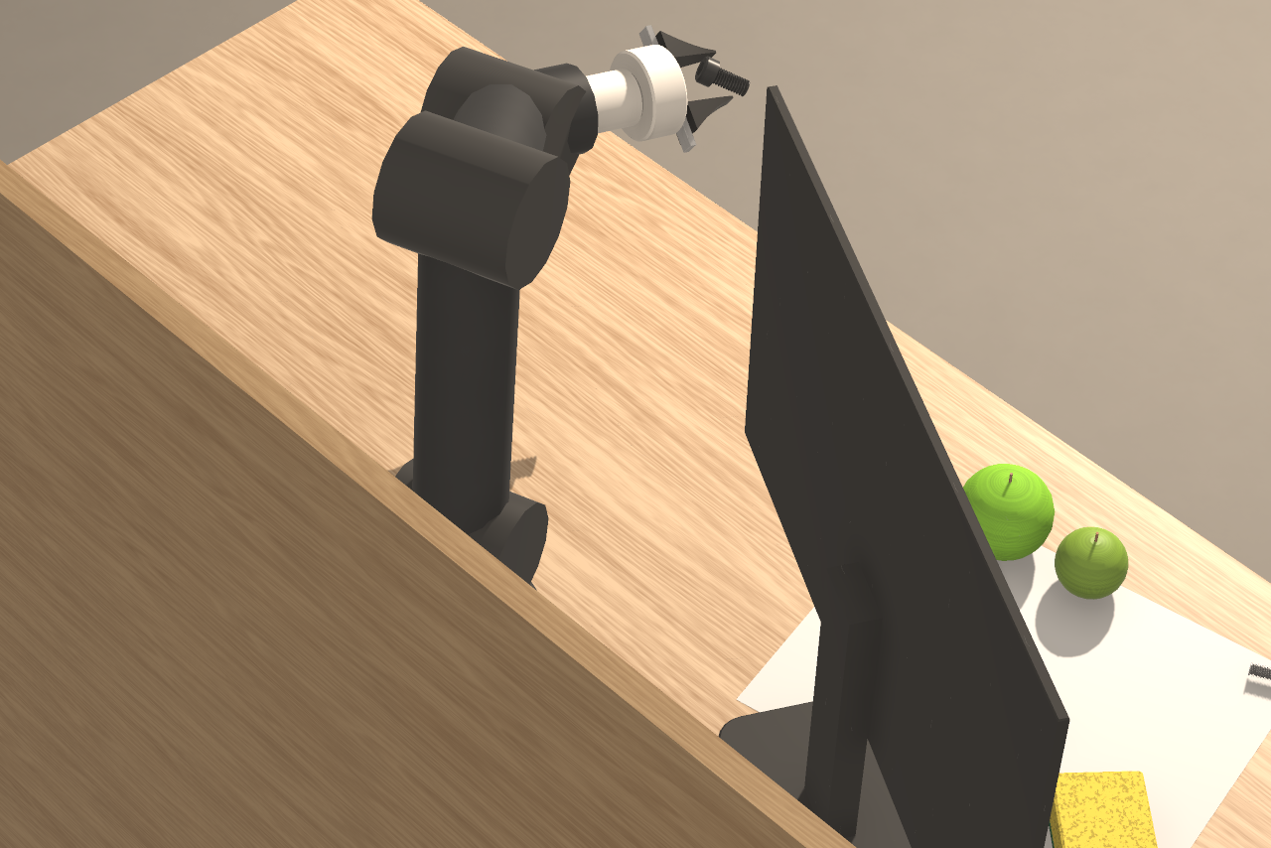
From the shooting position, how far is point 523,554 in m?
2.38

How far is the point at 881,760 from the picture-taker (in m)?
2.22

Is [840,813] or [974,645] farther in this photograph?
[840,813]

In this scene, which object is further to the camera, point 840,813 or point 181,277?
point 181,277

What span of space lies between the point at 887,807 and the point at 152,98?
1097 millimetres

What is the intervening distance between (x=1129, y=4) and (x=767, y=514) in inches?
70.68

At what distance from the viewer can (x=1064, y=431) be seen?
3580mm

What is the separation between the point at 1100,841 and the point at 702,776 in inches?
28.19

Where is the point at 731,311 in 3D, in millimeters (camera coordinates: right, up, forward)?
(89, 105, 2750)

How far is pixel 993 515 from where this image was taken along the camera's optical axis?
2495 millimetres

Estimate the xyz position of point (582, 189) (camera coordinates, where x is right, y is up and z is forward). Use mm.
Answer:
(-51, 227, 2862)

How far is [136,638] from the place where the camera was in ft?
7.34

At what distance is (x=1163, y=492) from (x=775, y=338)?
4.346 feet

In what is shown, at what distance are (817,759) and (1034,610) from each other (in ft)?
0.99

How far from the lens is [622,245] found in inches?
110.57

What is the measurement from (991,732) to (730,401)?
2.582 feet

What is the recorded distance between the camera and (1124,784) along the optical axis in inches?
92.08

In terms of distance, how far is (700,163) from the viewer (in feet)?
12.79

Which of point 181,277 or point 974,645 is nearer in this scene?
point 974,645

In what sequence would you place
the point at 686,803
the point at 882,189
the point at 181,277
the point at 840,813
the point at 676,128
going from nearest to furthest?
the point at 686,803 < the point at 840,813 < the point at 676,128 < the point at 181,277 < the point at 882,189

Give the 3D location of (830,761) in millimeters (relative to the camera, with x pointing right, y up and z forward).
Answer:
(149, -258, 2264)

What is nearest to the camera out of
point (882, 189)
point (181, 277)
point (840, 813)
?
point (840, 813)

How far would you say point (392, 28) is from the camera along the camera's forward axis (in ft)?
9.92
